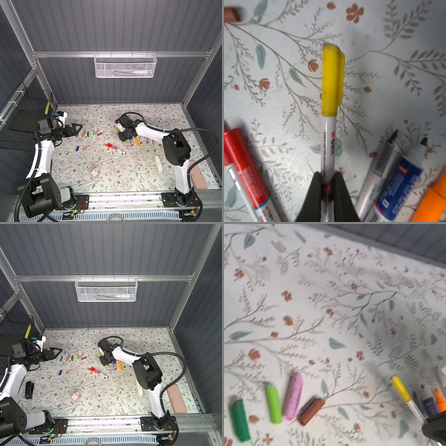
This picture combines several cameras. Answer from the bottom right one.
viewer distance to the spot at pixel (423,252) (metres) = 0.744
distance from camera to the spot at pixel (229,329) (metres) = 0.325
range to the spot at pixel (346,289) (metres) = 0.482
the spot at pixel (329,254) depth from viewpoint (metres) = 0.500
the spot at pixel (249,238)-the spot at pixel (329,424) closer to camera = spot at pixel (329,424)
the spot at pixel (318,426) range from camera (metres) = 0.332
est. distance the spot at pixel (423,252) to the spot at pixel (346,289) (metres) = 0.364
